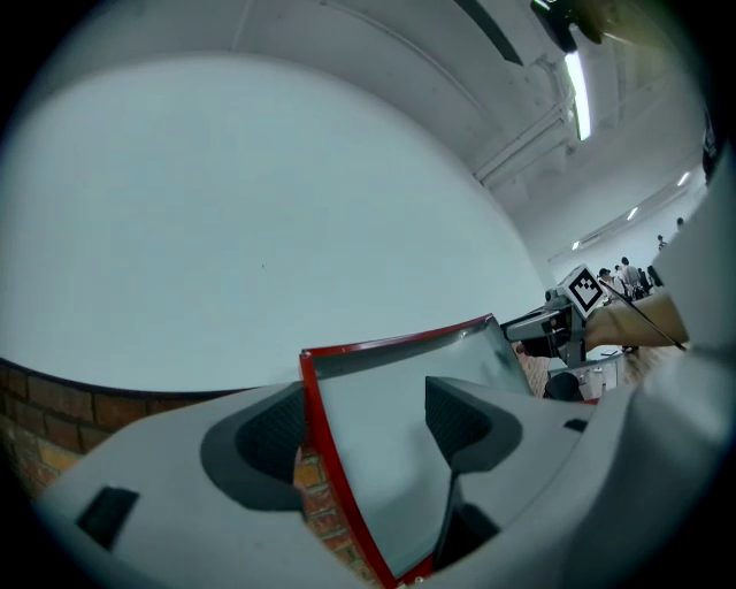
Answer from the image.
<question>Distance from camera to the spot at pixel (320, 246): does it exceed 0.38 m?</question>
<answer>no</answer>
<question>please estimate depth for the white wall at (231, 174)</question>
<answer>I'd say 0.154 m.</answer>
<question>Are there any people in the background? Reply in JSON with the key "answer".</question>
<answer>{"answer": "yes"}</answer>
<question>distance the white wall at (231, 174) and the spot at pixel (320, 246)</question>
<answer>0.151 m</answer>
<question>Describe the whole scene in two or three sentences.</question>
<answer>A gripper with two dark, ridged jaws points toward a pale, red-edged object in front of a large white wall with brick below it. On the right, a hand or arm is near another device bearing a black-and-white square marker. Several people and lit ceiling lamps can be seen in the background.</answer>
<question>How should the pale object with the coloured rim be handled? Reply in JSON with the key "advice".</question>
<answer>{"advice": "Hold it firmly by its rim, support it from both sides, and move it slowly so that it does not tip or twist."}</answer>
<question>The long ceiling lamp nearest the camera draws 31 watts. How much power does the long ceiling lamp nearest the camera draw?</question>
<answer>31 watts</answer>
